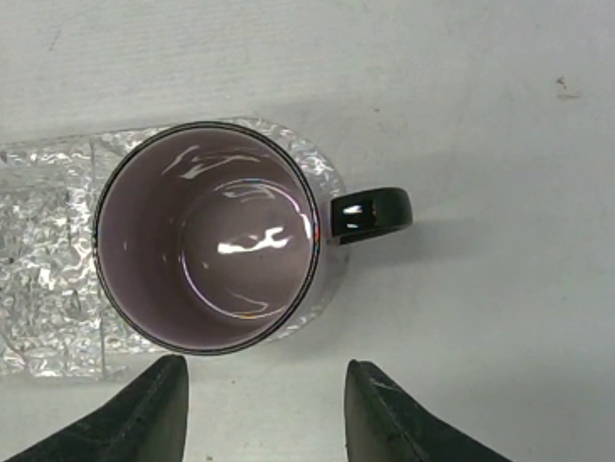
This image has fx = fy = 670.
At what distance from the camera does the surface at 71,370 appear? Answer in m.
About 0.328 m.
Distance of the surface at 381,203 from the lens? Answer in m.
The surface at 381,203 sits about 0.251 m away.
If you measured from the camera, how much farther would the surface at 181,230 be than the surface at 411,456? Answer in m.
About 0.229 m further away.
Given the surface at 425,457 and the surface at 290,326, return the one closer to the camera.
The surface at 425,457 is closest.
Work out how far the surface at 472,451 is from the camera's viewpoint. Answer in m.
It's about 0.091 m away.
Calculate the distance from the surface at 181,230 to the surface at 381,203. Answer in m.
Estimated: 0.110 m.
